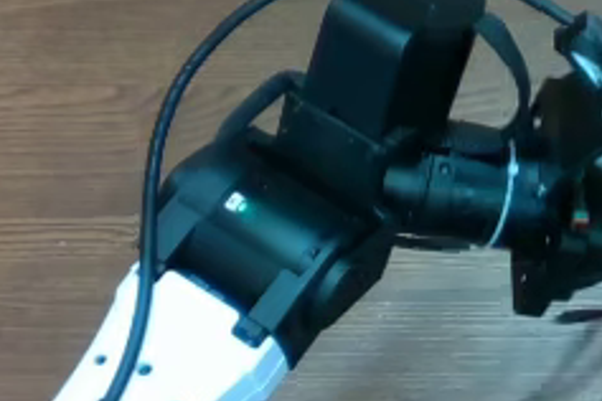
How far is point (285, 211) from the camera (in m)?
0.45
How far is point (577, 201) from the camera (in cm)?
50.5
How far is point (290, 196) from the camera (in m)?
0.45
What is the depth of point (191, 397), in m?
0.42
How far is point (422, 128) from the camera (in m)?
0.48
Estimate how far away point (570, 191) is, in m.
0.51
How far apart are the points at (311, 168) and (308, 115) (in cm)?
2.5
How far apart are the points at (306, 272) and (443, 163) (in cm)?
9.7
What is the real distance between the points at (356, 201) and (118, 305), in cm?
10.5
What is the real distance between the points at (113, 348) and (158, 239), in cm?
4.5
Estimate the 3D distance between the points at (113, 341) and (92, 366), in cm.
1.2
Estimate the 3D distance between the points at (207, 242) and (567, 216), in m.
0.15
